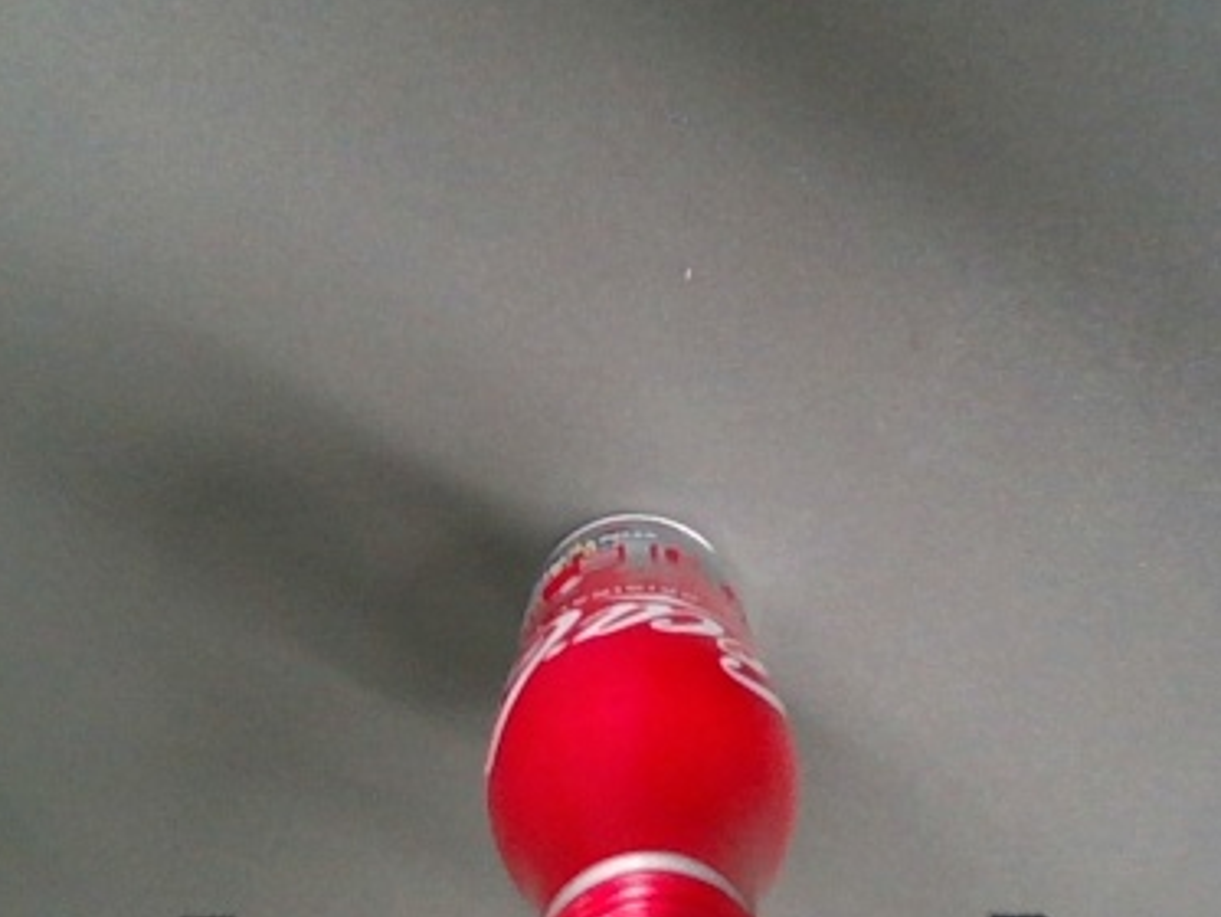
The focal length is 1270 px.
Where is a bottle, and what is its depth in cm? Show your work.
Pixel: (639, 748)
Opposite edges: (495, 838), (787, 838)
Size in pixels = 787 − 495 = 292 px
Physical size ≈ 4.1 cm
Distance = focal length × physical size ÷ size in pixels = 1270 × 4.1 ÷ 292 = 17.8 cm
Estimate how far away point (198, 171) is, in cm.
27.8
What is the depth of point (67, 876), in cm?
30.4
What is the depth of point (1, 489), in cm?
28.8
